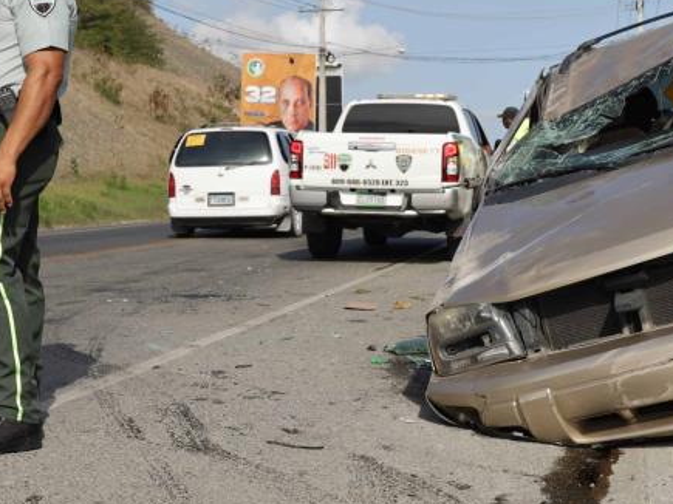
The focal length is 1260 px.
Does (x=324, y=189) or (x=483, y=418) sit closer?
(x=483, y=418)

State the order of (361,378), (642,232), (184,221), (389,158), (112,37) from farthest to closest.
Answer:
(112,37)
(184,221)
(389,158)
(361,378)
(642,232)

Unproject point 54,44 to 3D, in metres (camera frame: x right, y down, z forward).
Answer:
(-1.03, -0.77, 4.68)

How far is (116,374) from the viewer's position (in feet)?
21.7

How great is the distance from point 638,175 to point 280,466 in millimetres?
2084

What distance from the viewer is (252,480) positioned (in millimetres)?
4440

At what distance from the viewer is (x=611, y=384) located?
4.53 m

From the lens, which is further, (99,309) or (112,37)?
(112,37)

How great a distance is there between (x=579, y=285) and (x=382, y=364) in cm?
244

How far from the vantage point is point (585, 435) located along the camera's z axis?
15.5ft

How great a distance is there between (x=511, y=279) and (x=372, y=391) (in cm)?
157

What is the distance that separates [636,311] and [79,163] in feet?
133

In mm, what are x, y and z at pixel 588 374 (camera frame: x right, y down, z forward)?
(923, 450, 4583)

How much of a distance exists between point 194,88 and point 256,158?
47.7 metres

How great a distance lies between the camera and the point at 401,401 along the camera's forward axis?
5.98 m

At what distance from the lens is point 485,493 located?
13.9 ft

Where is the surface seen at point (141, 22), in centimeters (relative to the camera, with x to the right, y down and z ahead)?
(-990, -1167, 6454)

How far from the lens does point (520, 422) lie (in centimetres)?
478

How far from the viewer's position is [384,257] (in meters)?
15.7

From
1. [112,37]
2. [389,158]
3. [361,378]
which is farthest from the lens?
[112,37]

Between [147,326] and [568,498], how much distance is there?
4.85m

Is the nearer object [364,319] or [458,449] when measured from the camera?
[458,449]

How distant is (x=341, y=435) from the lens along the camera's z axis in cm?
522
